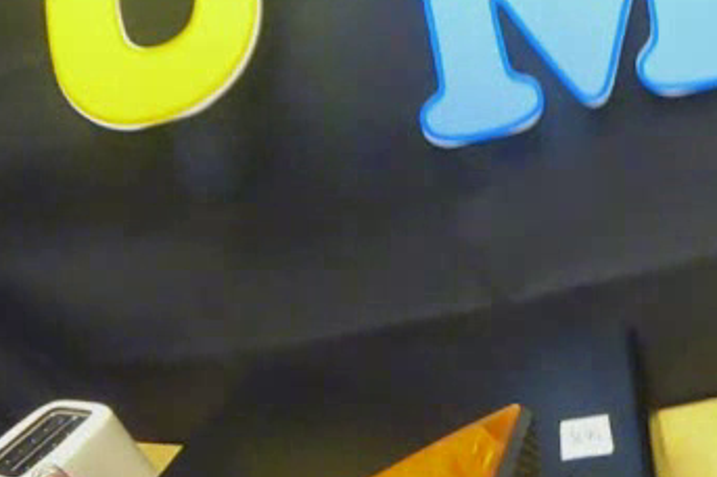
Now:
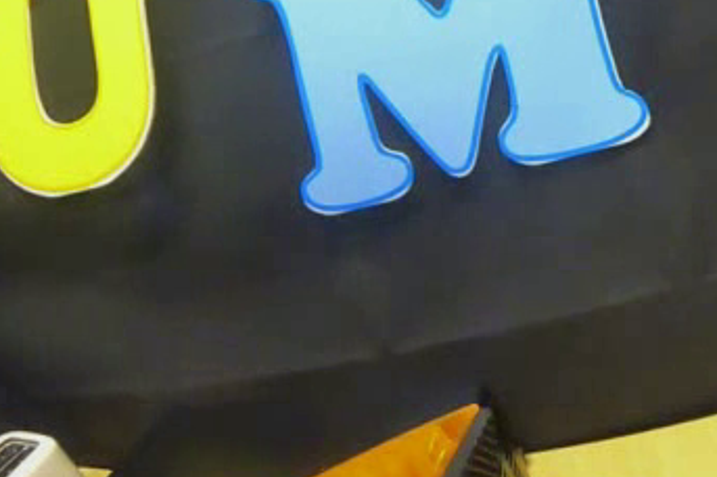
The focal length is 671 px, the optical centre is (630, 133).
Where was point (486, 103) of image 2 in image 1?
[625, 27]
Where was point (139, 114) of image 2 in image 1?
[241, 33]
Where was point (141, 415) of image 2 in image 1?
[217, 379]
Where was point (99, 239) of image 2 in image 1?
[177, 180]
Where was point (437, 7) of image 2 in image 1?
out of view
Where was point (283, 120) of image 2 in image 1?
[403, 41]
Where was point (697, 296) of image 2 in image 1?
out of view
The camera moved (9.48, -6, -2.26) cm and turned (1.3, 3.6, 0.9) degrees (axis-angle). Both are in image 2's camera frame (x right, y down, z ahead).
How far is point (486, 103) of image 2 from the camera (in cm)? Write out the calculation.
Match in image 1: (625, 27)
Lens distortion: too large to triangulate
Estimated depth ~ 63.4 cm
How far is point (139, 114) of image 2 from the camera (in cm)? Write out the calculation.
Match in image 1: (241, 33)
Lens distortion: too large to triangulate
Estimated depth ~ 55.0 cm
